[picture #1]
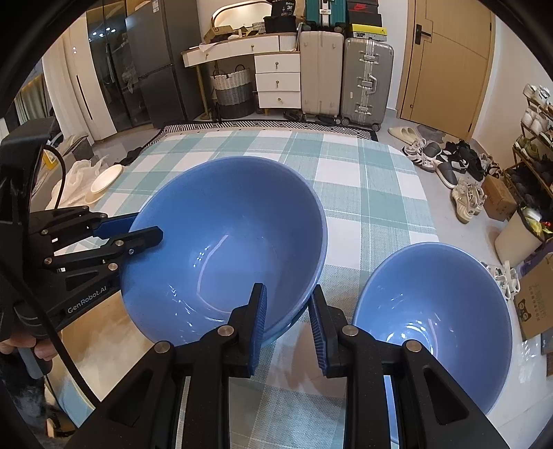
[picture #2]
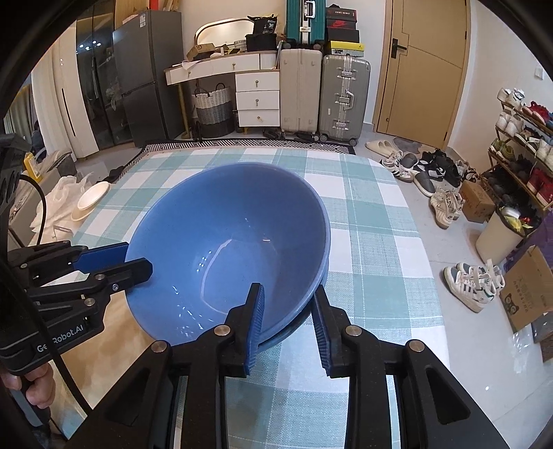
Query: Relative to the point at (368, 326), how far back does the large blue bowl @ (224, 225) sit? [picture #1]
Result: ~2.6 in
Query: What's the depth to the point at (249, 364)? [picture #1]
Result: ~2.6 in
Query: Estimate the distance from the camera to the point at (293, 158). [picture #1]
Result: ~16.9 in
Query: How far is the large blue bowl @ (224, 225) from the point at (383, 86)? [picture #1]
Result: ~71.4 in
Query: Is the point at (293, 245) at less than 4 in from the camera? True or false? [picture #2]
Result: False
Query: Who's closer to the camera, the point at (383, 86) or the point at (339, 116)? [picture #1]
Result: The point at (383, 86)
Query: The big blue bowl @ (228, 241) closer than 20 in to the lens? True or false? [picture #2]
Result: True
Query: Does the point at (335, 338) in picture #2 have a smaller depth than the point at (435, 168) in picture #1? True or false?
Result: True
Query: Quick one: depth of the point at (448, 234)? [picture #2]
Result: ~41.3 in
